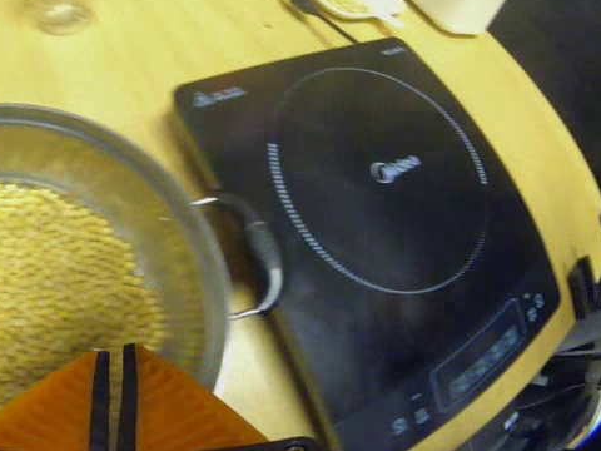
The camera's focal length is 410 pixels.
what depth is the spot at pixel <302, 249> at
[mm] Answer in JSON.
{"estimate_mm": 251}

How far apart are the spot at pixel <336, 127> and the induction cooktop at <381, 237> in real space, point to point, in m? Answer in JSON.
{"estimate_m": 0.097}

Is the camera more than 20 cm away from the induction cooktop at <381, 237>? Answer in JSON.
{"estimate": true}

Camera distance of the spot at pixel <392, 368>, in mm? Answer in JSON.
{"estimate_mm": 247}

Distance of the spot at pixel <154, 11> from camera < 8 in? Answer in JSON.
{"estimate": false}

